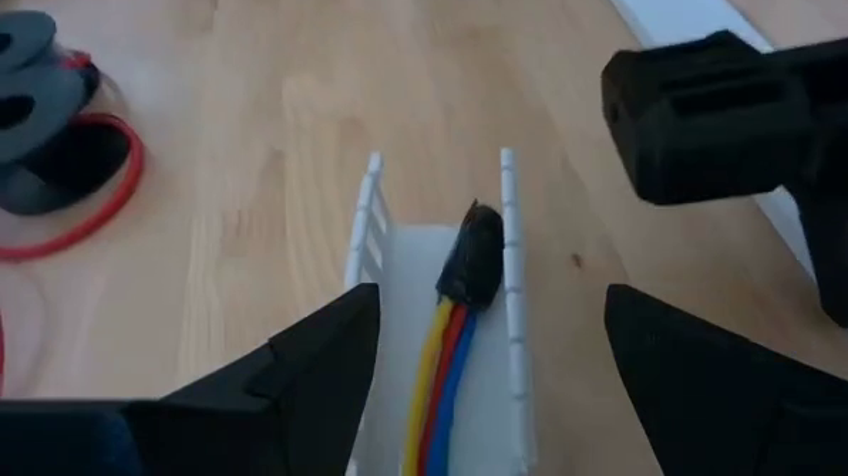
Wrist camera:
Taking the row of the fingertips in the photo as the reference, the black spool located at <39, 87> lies above it.
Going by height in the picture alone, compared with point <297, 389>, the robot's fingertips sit higher.
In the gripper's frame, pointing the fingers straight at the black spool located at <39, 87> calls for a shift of 21.2 cm left and 4.2 cm up.
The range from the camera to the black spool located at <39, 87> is 21.9 cm.
